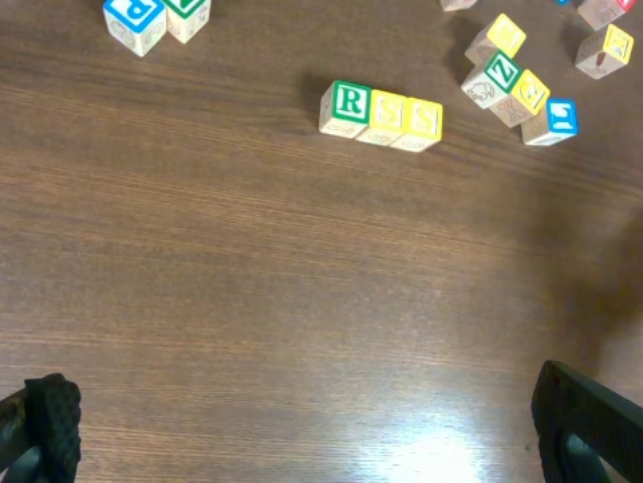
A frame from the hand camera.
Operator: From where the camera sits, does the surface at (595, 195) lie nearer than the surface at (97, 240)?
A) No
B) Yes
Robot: A
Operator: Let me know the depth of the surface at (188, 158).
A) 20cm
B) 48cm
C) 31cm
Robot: C
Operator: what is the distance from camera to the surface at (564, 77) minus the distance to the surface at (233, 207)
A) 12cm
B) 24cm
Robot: A
